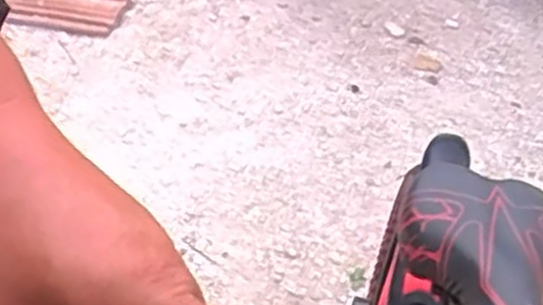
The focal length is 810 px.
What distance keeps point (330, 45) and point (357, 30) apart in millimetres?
103

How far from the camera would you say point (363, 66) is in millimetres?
2065

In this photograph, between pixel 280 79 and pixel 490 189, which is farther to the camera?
pixel 280 79

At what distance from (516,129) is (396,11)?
572 mm

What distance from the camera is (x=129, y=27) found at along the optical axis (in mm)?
2281

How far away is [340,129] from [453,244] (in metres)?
1.302

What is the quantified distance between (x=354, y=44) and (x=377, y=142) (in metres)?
0.387

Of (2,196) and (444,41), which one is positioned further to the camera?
(444,41)

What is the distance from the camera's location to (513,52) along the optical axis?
2051 millimetres

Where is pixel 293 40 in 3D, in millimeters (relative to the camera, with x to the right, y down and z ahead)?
(58, -297, 2163)

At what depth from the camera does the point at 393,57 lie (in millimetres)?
2094

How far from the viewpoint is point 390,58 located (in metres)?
2.089

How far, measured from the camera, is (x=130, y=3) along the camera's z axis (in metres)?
2.343

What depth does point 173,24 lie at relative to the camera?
227.4 cm

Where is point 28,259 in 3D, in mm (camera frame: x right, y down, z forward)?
(-76, 34, 255)

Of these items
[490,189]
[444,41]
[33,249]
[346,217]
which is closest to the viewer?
[33,249]

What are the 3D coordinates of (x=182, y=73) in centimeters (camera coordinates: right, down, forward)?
(-22.9, -20.1, 209.1)

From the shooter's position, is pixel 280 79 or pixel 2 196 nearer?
pixel 2 196

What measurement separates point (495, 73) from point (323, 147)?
1.622 ft

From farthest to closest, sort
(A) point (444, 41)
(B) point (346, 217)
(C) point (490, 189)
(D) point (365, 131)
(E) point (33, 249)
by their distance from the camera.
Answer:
(A) point (444, 41) → (D) point (365, 131) → (B) point (346, 217) → (C) point (490, 189) → (E) point (33, 249)

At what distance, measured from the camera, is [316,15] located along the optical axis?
2.282 m

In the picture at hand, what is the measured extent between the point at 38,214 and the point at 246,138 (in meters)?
1.655

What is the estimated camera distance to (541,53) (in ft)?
6.681
